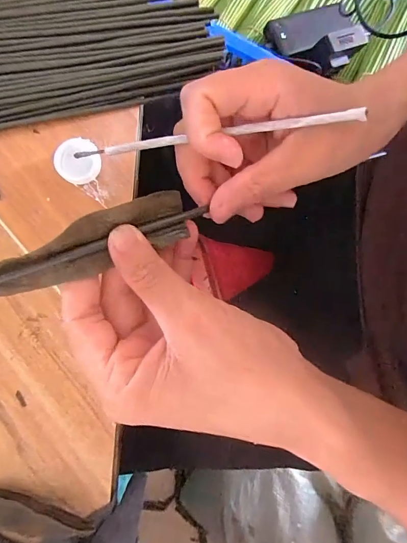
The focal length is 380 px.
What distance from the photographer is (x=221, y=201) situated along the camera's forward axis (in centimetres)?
19.0

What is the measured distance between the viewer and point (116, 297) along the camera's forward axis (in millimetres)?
177

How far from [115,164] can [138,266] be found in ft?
0.475

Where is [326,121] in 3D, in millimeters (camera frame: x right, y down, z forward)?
(59, -72, 177)

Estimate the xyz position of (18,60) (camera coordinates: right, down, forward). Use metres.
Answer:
(-0.145, -0.166, 0.270)

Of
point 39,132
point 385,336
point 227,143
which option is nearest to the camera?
point 227,143

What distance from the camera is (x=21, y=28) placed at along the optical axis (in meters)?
0.272

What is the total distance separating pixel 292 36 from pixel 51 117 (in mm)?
498

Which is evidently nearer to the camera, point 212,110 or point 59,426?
point 212,110

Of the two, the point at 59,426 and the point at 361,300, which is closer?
the point at 59,426

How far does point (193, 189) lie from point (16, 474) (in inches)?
8.93

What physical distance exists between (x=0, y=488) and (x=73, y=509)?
2.00 inches

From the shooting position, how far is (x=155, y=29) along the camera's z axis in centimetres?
27.7

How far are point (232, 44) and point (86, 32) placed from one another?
0.382m

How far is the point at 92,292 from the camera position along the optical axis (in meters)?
0.166

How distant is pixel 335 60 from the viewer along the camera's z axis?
586 mm

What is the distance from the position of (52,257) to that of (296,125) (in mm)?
129

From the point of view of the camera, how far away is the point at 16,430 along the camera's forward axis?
0.263m

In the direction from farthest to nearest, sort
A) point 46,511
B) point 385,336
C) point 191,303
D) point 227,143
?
point 385,336 > point 46,511 > point 227,143 > point 191,303

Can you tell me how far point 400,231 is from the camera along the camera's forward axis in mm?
331

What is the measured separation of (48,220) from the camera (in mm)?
272

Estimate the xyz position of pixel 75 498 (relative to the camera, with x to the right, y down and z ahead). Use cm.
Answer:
(-8.6, 15.0, 26.5)

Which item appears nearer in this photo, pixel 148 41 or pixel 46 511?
pixel 46 511
